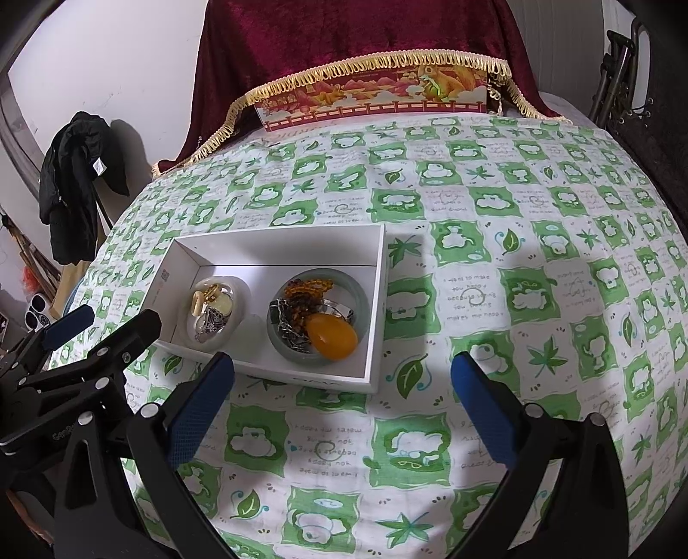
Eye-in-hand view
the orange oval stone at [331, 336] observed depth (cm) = 15.1
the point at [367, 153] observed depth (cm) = 27.9
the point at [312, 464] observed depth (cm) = 12.9
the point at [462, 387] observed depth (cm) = 9.0
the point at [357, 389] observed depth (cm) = 13.1
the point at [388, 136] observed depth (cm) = 29.7
